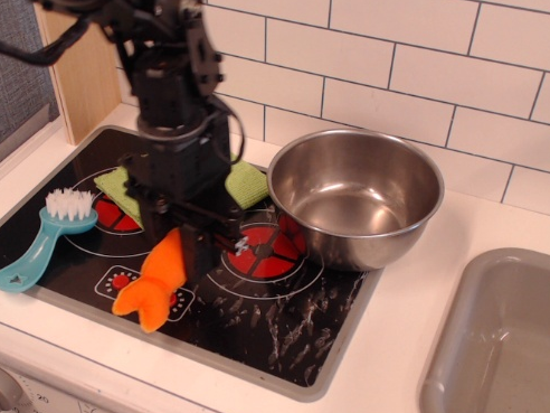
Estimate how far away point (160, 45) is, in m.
0.380
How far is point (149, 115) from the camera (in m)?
0.376
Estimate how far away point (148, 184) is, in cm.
42.1
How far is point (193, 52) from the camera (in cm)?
34.5
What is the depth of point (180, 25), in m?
0.326
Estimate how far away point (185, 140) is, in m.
0.376
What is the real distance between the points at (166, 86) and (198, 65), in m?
0.021
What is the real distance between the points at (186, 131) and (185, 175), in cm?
3.0
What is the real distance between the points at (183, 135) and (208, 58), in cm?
4.3
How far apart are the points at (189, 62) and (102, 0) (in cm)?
9.0
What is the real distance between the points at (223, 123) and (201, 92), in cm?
3.9
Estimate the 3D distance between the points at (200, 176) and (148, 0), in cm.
12.2
